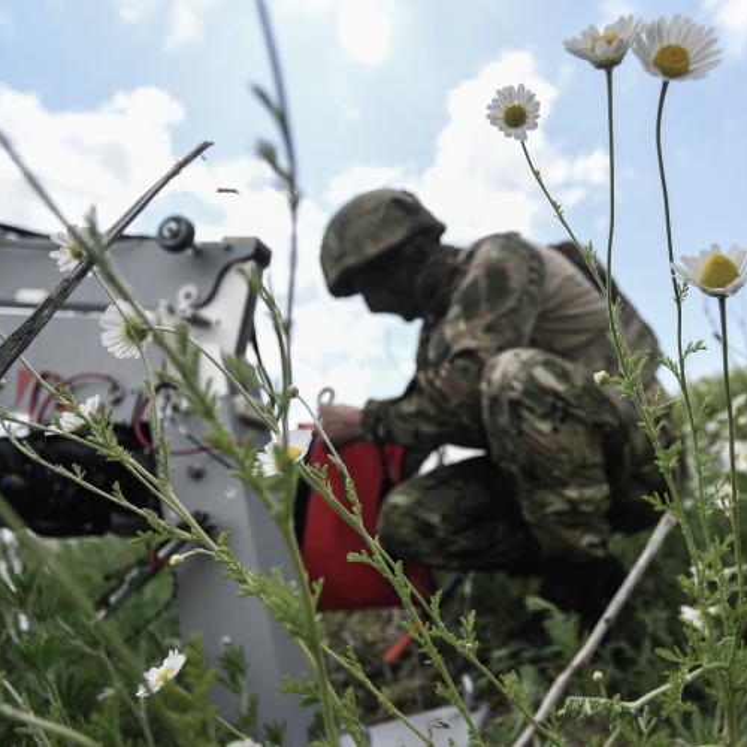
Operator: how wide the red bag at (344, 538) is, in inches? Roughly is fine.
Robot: Roughly 10in.
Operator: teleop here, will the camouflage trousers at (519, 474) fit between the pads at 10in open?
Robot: No.
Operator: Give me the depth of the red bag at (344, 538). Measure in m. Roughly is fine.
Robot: The camera is 1.46m from the red bag at (344, 538).
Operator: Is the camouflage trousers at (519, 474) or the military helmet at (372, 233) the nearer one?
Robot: It's the camouflage trousers.
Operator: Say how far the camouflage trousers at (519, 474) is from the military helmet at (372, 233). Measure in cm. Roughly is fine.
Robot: roughly 70cm
